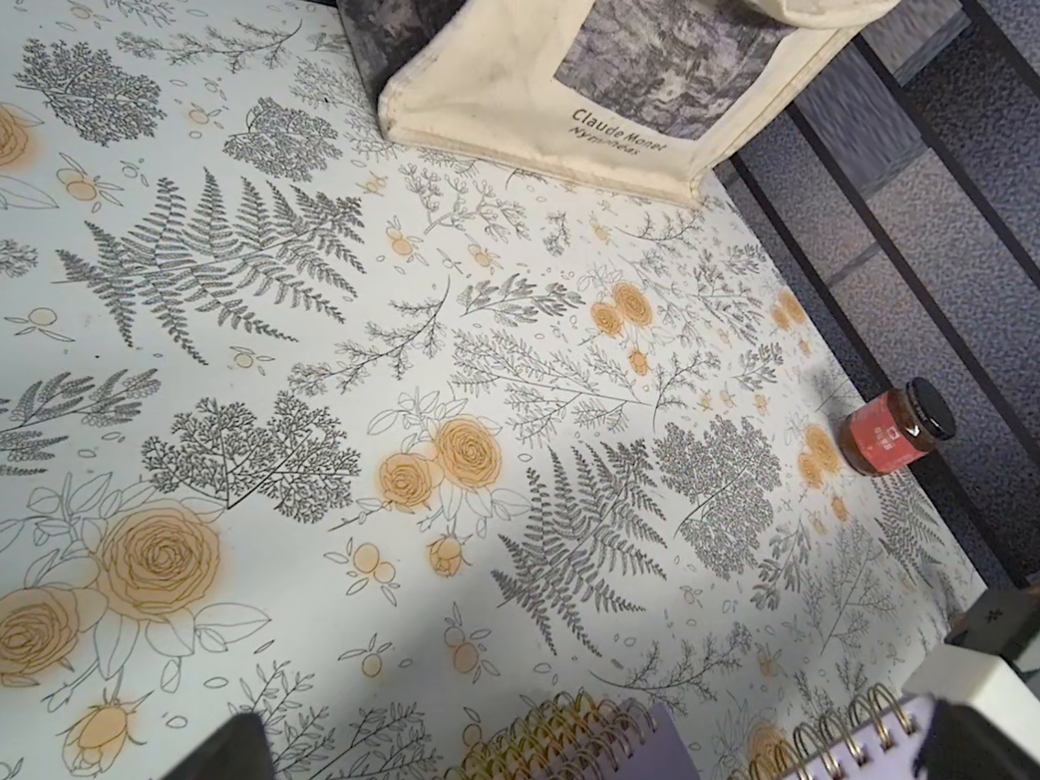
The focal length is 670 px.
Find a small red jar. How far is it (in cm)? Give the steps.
Pixel: (893, 432)
Opposite edges: (846, 456), (944, 402)
Apparent size = sqrt((944 - 846)**2 + (456 - 402)**2) = 112 px
Real size ~ 9.4 cm
Depth = focal length * real size / apparent size = 670 * 9.4 / 112 = 56.2 cm
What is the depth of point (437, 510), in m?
0.334
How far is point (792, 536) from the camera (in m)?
0.512
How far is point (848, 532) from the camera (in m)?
0.562
